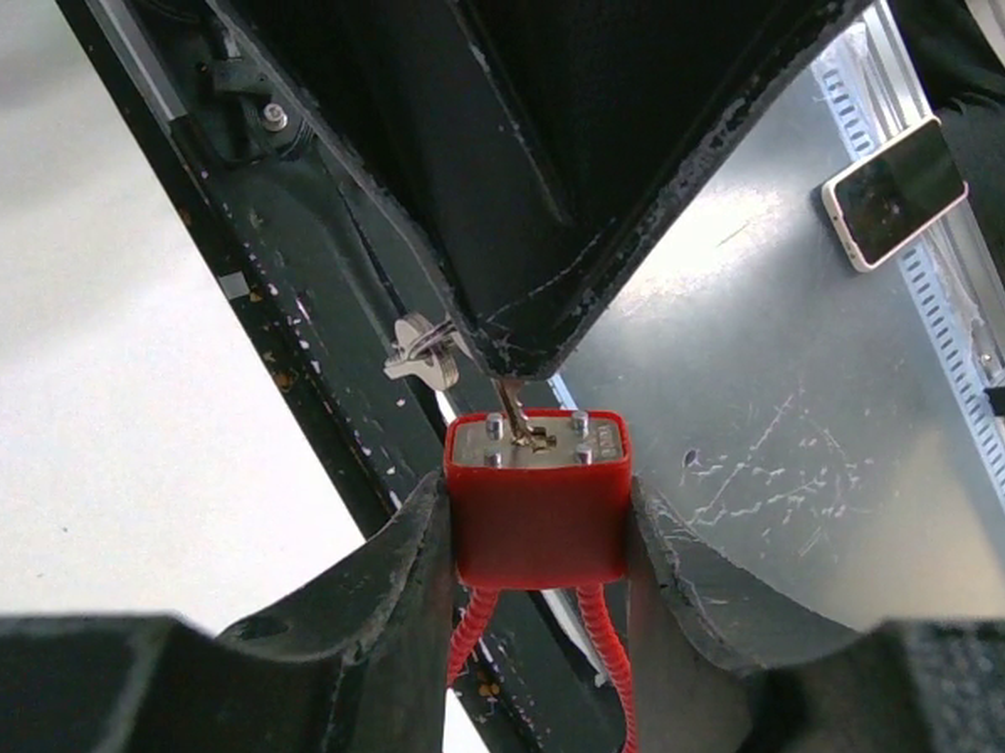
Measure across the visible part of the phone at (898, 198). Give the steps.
Real size ≈ 7.7 cm
Edge pixels: (872, 156), (919, 232)
Size in pixels = √((919 - 872)² + (232 - 156)²) = 89 px
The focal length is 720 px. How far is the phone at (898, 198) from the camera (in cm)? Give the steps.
Depth = focal length · real size / size in pixels = 720 · 7.7 / 89 = 62.3 cm
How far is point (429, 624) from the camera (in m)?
0.10
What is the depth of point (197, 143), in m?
0.37
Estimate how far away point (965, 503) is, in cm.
62.9
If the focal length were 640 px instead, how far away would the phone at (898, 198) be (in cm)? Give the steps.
Depth = focal length · real size / size in pixels = 640 · 7.7 / 89 = 55.4 cm
